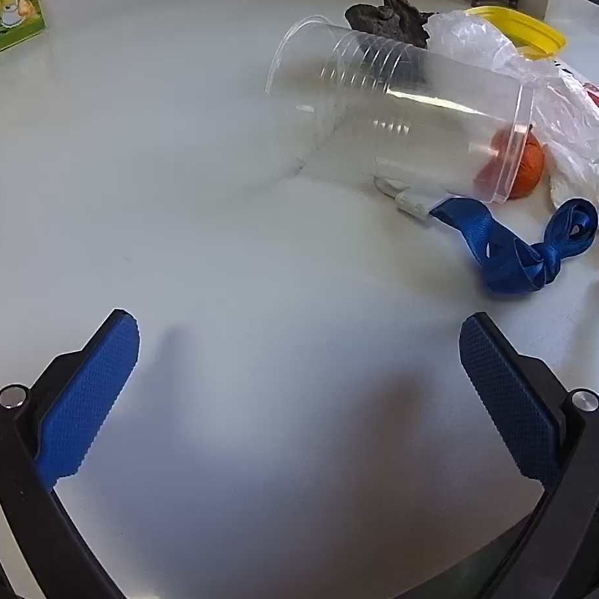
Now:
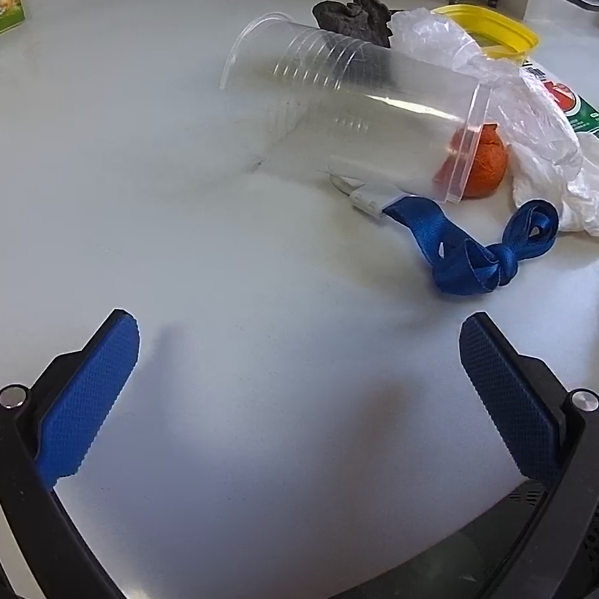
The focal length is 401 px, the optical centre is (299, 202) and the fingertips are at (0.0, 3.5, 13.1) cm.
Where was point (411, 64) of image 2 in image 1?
[451, 66]
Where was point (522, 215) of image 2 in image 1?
[563, 214]
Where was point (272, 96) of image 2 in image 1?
[315, 100]
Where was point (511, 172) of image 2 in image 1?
[547, 172]
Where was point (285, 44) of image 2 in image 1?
[329, 47]
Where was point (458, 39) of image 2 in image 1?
[496, 41]
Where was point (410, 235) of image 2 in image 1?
[459, 236]
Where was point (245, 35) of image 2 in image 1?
[288, 39]
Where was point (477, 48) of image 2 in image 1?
[514, 49]
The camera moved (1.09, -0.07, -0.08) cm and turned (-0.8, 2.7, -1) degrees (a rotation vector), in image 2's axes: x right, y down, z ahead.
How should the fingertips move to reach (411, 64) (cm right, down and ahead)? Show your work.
In image 1: (451, 66)
Lens distortion: too large to triangulate
Depth ≈ 14.0 cm
Right of the camera ≈ 4.2 cm
Down from the camera ≈ -5.1 cm
From the fingertips = (right, down, depth) − fingertips = (4.2, -5.1, 14.0) − (0.0, 3.5, 13.1) = (4.2, -8.6, 0.9) cm
Is that point where the fingertips would close? no
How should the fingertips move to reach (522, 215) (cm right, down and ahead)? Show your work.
In image 1: (563, 214)
Lens distortion: too large to triangulate
Depth ≈ 14.6 cm
Right of the camera ≈ 9.1 cm
Down from the camera ≈ 0.6 cm
From the fingertips = (right, down, depth) − fingertips = (9.1, 0.6, 14.6) − (0.0, 3.5, 13.1) = (9.1, -2.9, 1.5) cm
Is that point where the fingertips would close? no
